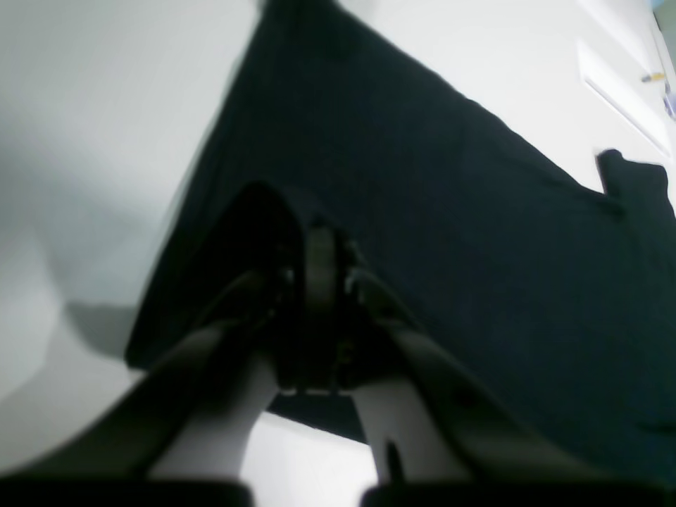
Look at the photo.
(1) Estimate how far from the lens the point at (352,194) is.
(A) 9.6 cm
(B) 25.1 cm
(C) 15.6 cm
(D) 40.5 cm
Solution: (B)
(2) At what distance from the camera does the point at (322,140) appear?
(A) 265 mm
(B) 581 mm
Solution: (A)
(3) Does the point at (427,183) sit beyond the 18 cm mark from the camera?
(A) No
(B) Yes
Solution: (B)
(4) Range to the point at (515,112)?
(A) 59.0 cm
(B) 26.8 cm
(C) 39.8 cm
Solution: (C)
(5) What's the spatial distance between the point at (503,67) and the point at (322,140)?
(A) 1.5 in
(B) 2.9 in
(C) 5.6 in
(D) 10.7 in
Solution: (D)
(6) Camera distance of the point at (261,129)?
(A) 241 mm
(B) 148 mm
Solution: (A)
